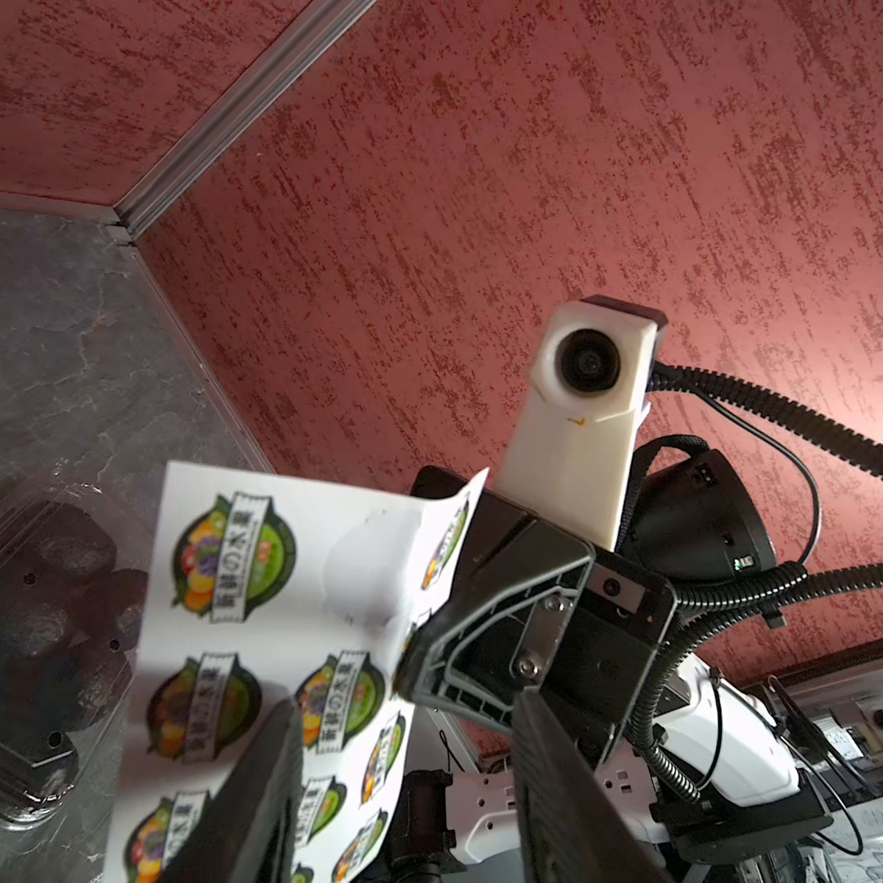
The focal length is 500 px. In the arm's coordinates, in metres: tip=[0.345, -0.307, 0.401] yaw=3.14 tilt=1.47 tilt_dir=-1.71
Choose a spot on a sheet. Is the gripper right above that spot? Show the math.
Sheet: at (257, 611)
Where the gripper would land: (349, 740)
Gap right in the picture ≈ -0.035 m
Gap up in the picture ≈ 0.006 m
Picture right, in the arm's axes = (cos(yaw), sin(yaw)) = (cos(3.14), sin(3.14)) = (-1.000, 0.002)
Picture up, in the arm's axes = (-sin(yaw), cos(yaw)) = (-0.002, -1.000)
Move = gap right × picture right + gap up × picture up = -0.035 × (-1.000, 0.002) + 0.006 × (-0.002, -1.000) = (0.035, -0.006) m
Target = tip + move = (0.345, -0.307) + (0.035, -0.006) = (0.380, -0.313) m
Length of the move = √(0.035² + (-0.006)²) = 0.036 m
Lined up (within 0.02 m)? 0.036 ≥ 0.02, so no
